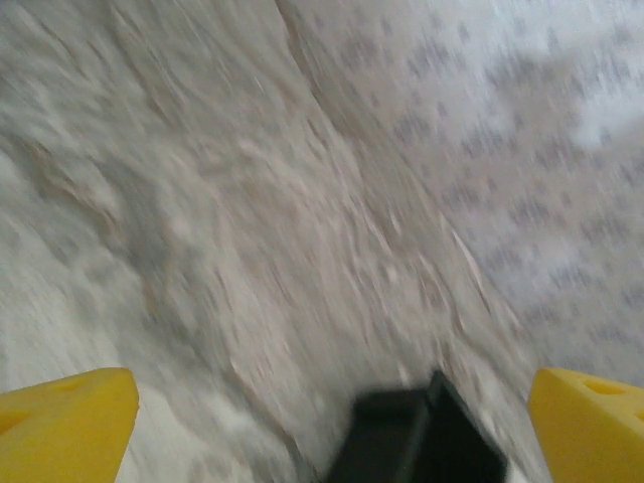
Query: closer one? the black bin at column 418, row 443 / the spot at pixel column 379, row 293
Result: the black bin at column 418, row 443
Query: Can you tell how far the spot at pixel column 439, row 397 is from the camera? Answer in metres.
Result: 0.315m
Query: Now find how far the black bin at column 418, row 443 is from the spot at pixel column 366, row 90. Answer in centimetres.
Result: 40.9cm
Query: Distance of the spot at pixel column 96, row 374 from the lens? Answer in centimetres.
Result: 8.4cm
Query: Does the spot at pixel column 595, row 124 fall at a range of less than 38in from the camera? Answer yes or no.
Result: yes
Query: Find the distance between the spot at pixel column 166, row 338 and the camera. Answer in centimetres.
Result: 25.9cm
